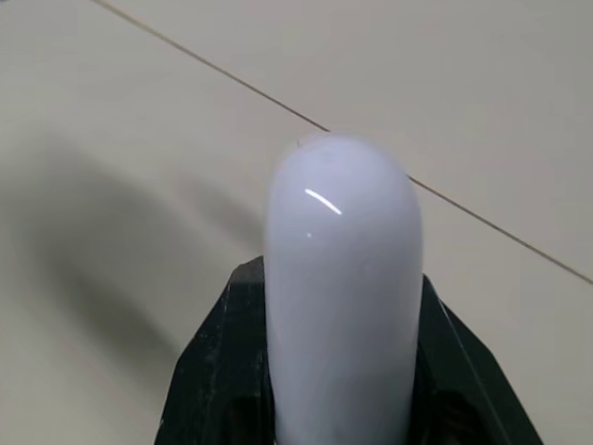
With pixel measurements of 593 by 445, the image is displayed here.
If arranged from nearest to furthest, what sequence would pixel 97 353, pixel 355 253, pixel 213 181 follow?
pixel 355 253, pixel 97 353, pixel 213 181

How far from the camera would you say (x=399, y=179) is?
0.06 meters

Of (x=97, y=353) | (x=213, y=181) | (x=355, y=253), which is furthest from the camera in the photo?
(x=213, y=181)

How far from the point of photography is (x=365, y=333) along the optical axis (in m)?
0.06

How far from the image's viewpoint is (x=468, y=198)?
240mm

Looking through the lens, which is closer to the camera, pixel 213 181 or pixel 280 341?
pixel 280 341

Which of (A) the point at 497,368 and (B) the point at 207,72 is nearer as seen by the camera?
(A) the point at 497,368

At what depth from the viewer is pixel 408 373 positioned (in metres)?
0.06

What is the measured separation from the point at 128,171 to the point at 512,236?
0.765 feet

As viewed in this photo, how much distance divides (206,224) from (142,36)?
26.9cm

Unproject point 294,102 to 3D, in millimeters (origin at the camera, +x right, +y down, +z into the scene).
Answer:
(-2, -90, 314)

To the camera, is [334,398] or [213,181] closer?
[334,398]

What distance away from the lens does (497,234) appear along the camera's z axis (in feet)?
0.73

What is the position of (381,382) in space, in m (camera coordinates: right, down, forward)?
(0.012, 0.022, 0.057)

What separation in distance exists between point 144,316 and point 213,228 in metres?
0.06

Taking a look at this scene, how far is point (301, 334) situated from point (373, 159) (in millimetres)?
27

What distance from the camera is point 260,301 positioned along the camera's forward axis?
70 millimetres

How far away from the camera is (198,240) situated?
8.95 inches

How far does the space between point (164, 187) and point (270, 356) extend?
0.21m

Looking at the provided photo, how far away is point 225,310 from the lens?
2.71 inches

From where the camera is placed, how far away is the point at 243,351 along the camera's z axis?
6.2 centimetres

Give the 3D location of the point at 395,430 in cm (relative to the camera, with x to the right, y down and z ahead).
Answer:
(1.4, 3.0, 6.0)

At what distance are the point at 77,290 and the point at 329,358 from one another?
19.3 centimetres
